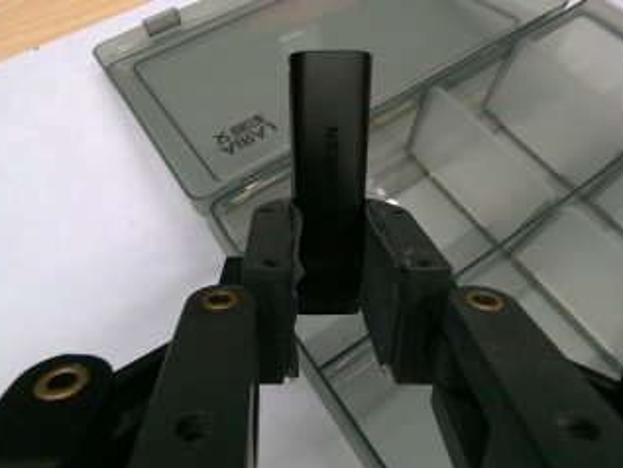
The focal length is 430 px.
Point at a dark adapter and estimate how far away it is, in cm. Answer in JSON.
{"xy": [329, 73], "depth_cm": 9.4}
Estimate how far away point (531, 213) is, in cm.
15.0
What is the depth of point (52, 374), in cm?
6.0
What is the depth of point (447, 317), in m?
0.07
